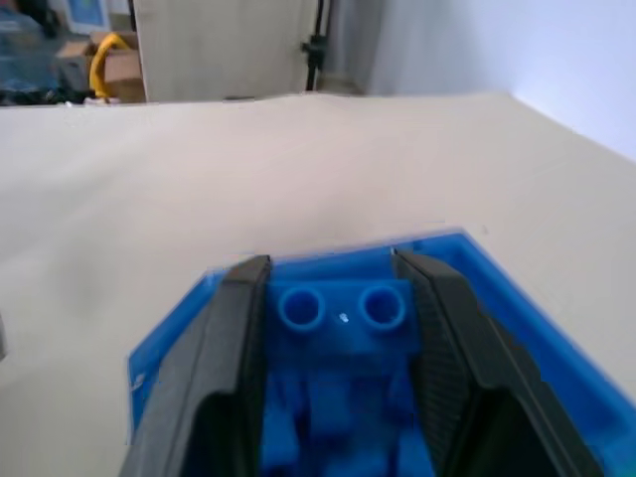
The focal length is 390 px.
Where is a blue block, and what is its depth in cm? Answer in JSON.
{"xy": [319, 322], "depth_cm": 7.5}
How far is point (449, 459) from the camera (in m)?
0.07
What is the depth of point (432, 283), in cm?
7.5
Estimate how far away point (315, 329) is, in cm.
7.6
